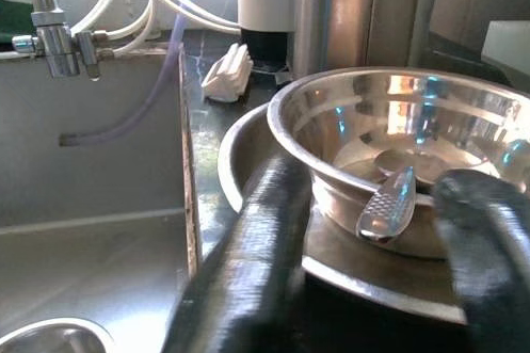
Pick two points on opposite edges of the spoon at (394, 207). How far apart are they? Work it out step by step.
Physical size ≈ 1.6 cm
Edges: (375, 193), (411, 220)
Size in the image = √((411 - 375)² + (220 - 193)²) = 45 px
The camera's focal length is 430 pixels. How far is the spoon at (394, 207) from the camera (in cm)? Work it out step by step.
Distance from the camera = focal length · physical size / size in the image = 430 · 1.6 / 45 = 15.3 cm
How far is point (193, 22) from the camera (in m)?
0.478
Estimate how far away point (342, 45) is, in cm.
33.4
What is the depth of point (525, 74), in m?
0.513
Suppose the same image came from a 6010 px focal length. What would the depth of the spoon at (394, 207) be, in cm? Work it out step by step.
Distance from the camera = focal length · physical size / size in the image = 6010 · 1.6 / 45 = 213.7 cm
